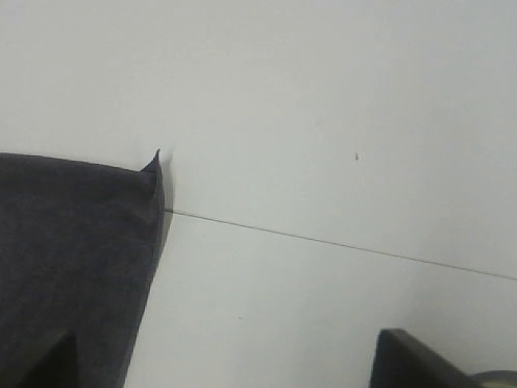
The side offset from the fingertips to the towel at (6, 261) works out to 18.3 cm left.
Projected onto the approach axis, the distance from the fingertips to the towel at (6, 261) comes to 32.1 cm.
